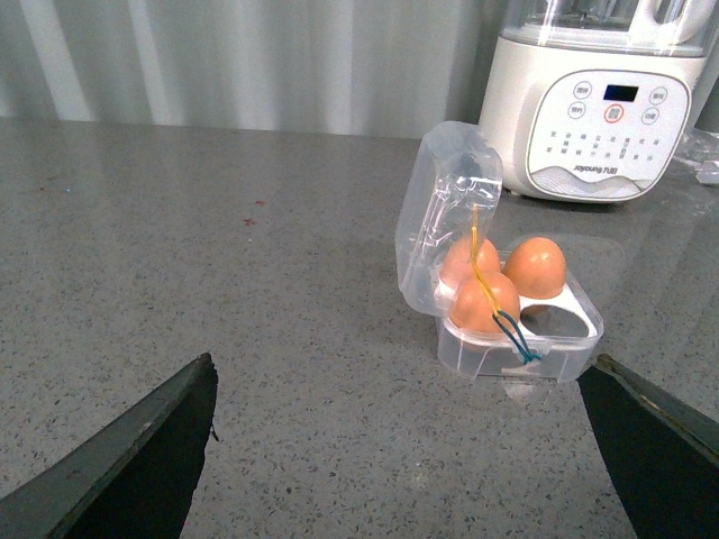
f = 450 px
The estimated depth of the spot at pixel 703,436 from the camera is 3 inches.
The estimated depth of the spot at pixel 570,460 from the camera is 9 inches.
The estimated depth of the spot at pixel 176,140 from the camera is 27 inches.
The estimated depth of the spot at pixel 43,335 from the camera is 12 inches.
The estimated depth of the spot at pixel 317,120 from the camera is 28 inches.
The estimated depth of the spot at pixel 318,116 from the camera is 28 inches.
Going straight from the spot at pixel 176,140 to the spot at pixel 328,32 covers 11 inches.
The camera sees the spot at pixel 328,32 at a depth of 26 inches.
